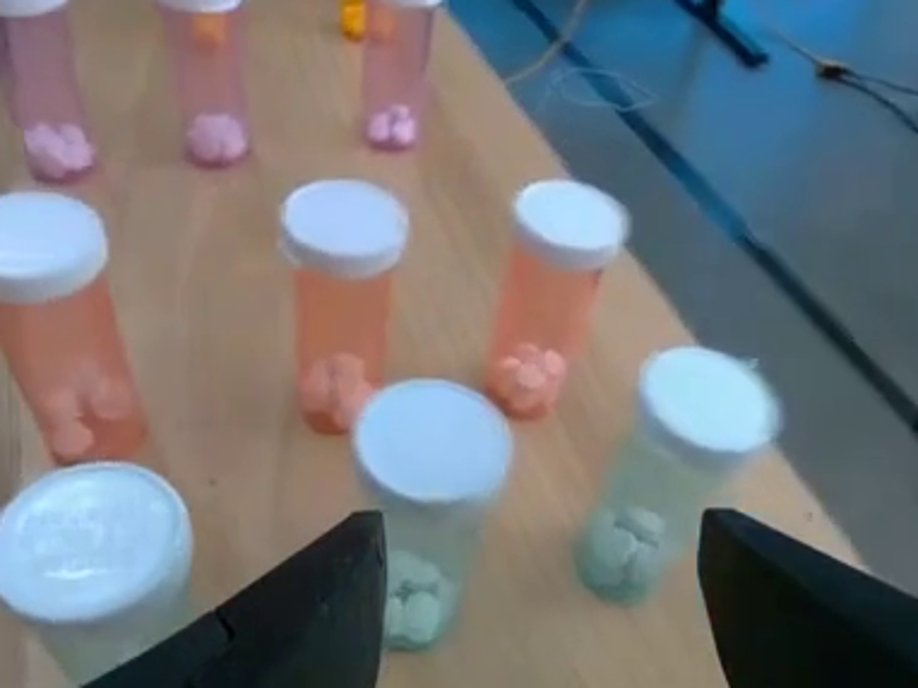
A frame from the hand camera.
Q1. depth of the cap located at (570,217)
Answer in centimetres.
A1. 18 centimetres

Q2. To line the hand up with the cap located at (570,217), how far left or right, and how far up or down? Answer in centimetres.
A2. right by 1 centimetre; up by 3 centimetres

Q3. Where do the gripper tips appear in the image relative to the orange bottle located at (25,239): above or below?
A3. below

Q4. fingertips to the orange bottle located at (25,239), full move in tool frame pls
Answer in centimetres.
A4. left by 10 centimetres, up by 3 centimetres, forward by 5 centimetres

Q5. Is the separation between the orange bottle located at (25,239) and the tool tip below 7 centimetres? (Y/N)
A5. N

